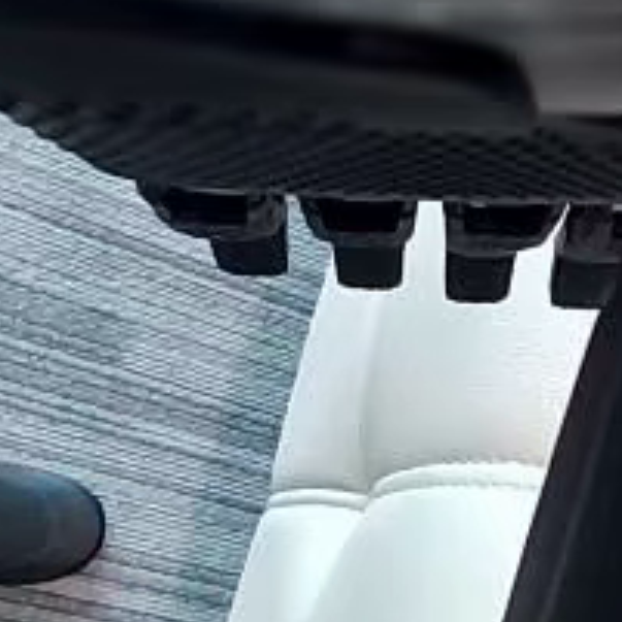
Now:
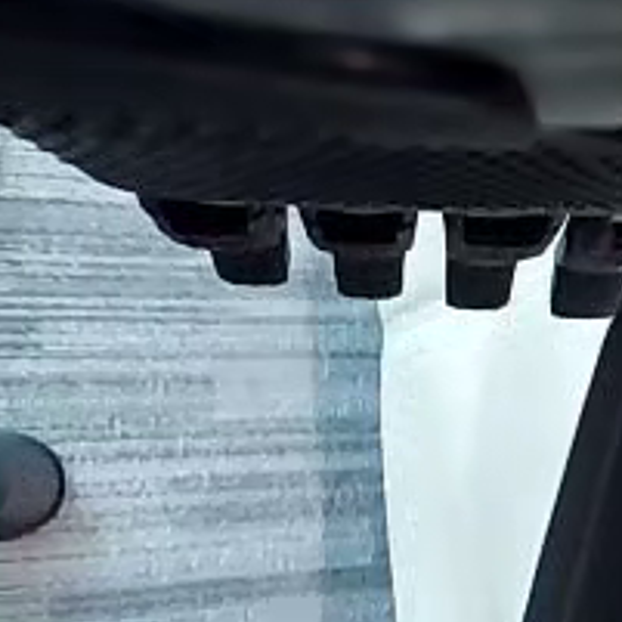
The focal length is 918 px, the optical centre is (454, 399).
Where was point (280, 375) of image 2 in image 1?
[148, 515]
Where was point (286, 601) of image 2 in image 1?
out of view
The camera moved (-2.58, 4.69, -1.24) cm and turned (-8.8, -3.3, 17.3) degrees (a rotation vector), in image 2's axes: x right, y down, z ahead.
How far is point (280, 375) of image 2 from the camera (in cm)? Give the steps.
Same point in image 1: (148, 515)
Lens distortion: small
With the camera's turn undone = (148, 515) rotated by (8.8, 3.3, -17.3) degrees = (235, 450)
Shift in y = 450 - 375 = 75 px
Pixels from centre = 450 - 399 = 51 px
Depth = (focal length * move down - pixels from centre * move ahead) / shift = (918 * 4.69 - 51 * (-1.24)) / 75 = (4305.42 - (-63.24)) / 75 = 4368.66 / 75 = 58.2 cm
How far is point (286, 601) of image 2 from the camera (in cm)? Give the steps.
Same point in image 1: out of view, so can't triangulate
Depth: about 58.0 cm
